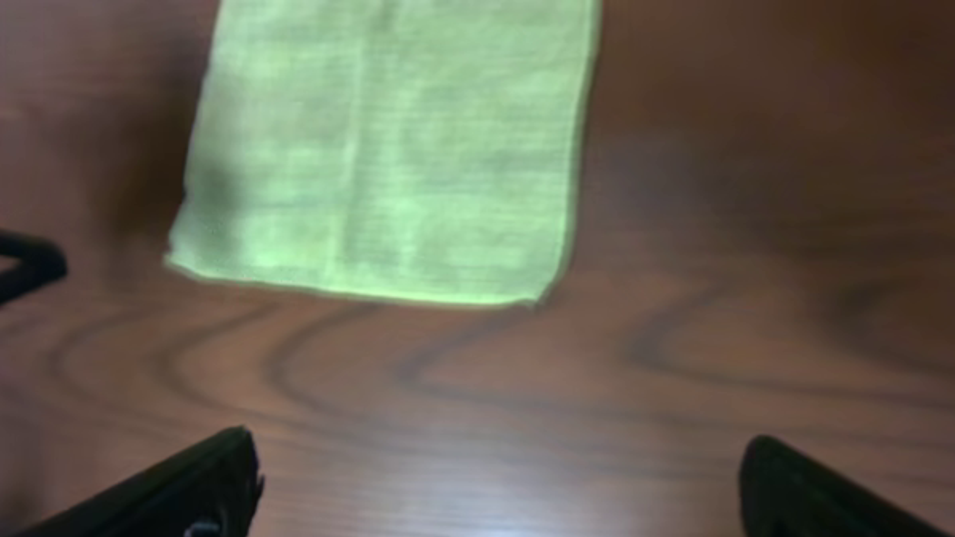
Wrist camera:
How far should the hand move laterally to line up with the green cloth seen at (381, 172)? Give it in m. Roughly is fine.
0.08 meters left.
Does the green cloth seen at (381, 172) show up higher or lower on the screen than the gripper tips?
Higher.
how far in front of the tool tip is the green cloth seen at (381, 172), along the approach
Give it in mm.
Approx. 260 millimeters.
